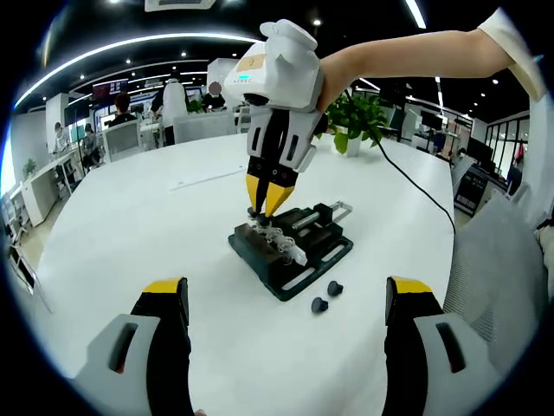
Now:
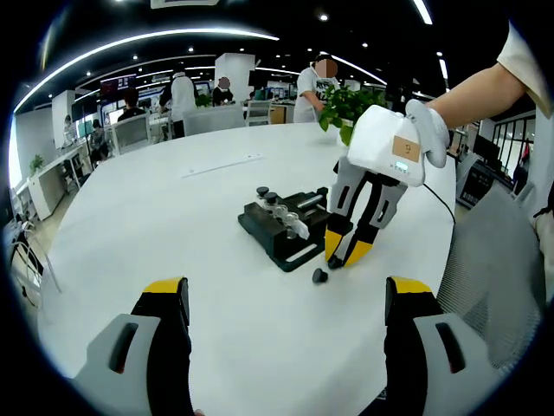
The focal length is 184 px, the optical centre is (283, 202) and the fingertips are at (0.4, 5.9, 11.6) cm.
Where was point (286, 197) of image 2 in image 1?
[279, 214]
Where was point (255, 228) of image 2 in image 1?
[247, 252]
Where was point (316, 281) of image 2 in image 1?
[315, 310]
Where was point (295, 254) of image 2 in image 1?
[292, 280]
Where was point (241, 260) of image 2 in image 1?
[233, 287]
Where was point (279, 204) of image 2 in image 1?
[273, 227]
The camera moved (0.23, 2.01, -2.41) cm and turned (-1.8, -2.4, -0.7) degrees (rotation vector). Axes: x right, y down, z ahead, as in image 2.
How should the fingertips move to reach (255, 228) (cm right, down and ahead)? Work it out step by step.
Match in image 1: (247, 252)
Lens distortion: too large to triangulate
Estimated depth ≈ 24.9 cm
Right of the camera = (x - centre x) * depth / focal length = (255 - 283) * 24.9 / 184 = -3.8 cm
Down from the camera = (y - centre y) * depth / focal length = (228 - 202) * 24.9 / 184 = 3.5 cm
Offset = (right, down, depth) - fingertips = (-3.8, 3.5, 24.9) - (0.4, 5.9, 11.6) = (-4.2, -2.4, 13.3) cm
Between the fingers? no
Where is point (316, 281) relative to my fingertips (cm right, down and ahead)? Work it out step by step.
Match in image 1: (315, 310)
Lens distortion: too large to triangulate
Estimated depth ≈ 19.9 cm
Right of the camera ≈ 3.8 cm
Down from the camera ≈ 9.3 cm
Offset = (right, down, depth) - fingertips = (3.8, 9.3, 19.9) - (0.4, 5.9, 11.6) = (3.4, 3.4, 8.3) cm
Between the fingers? no
